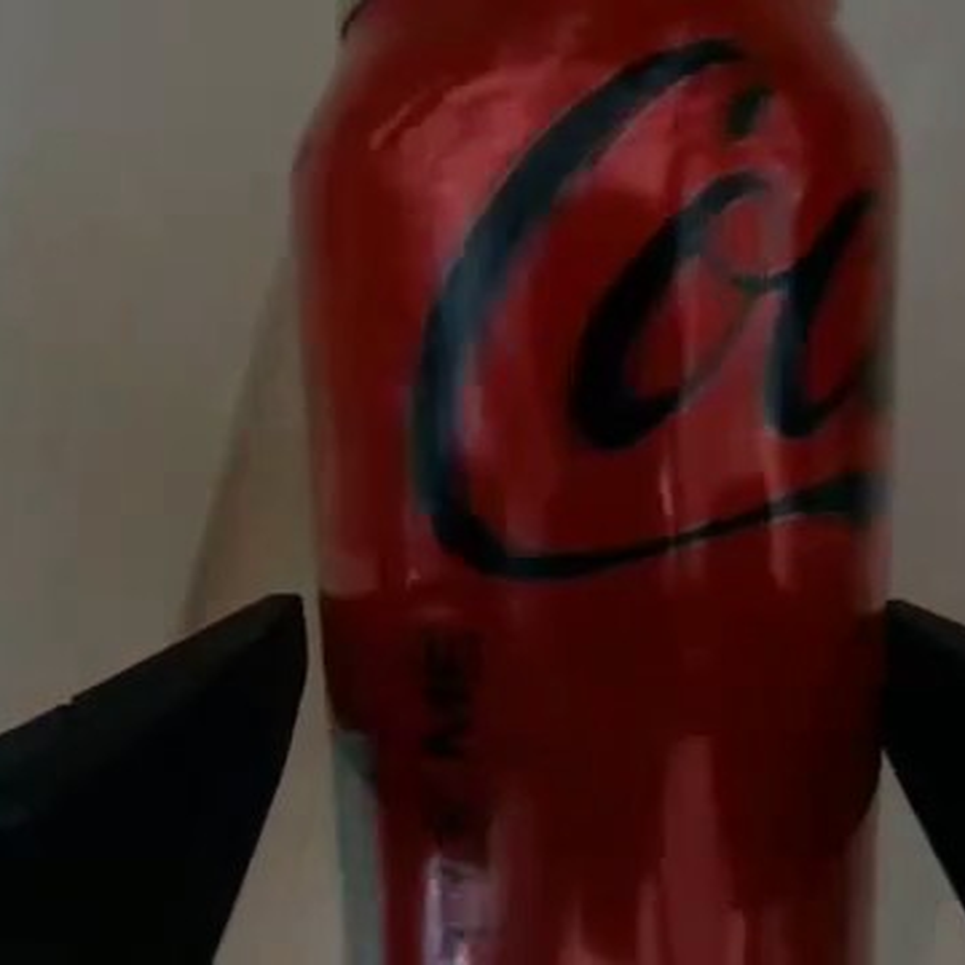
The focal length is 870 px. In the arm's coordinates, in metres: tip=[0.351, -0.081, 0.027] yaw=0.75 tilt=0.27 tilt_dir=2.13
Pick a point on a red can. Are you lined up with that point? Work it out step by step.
Red can: pixel (599, 164)
Going straight down, the gripper lands at: (592, 641)
Gap right in the image ≈ -0.004 m
Gap up in the image ≈ 0.050 m
Image right, in the arm's axes = (cos(yaw), sin(yaw)) = (cos(0.75), sin(0.75)) = (0.732, 0.682)
Image up, in the arm's axes = (-sin(yaw), cos(yaw)) = (-0.682, 0.732)
Move = gap right · image right + gap up · image up = -0.004 · (0.732, 0.682) + 0.050 · (-0.682, 0.732) = (-0.037, 0.034) m
New position = tip + move = (0.351, -0.081) + (-0.037, 0.034) = (0.314, -0.047) m
Distance to move = √((-0.037)² + 0.034²) = 0.050 m
Lined up (within 0.02 m)? 0.050 ≥ 0.02, so no
